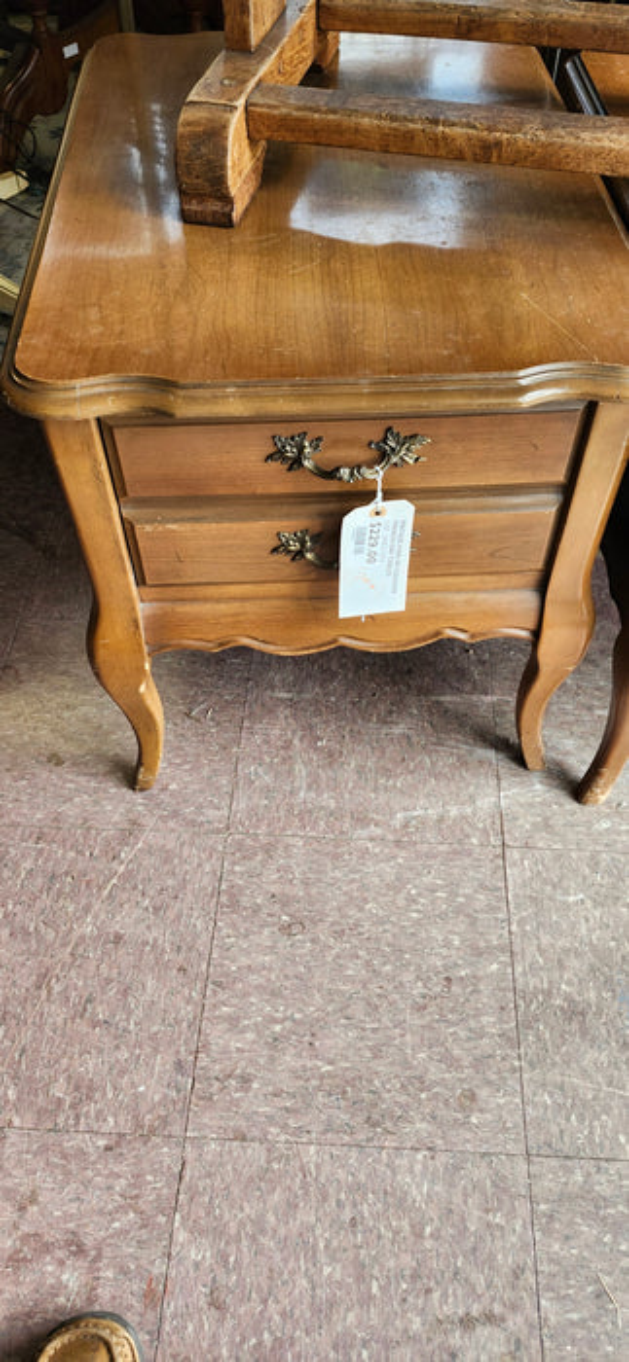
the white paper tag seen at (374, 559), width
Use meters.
0.063m
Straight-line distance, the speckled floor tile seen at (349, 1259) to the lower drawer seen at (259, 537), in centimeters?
67.0cm
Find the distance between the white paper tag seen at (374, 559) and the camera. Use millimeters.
1403mm
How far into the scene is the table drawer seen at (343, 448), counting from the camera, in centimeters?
132.6cm
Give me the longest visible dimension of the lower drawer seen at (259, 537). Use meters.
0.397m
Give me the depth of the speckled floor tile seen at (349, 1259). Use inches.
54.0in
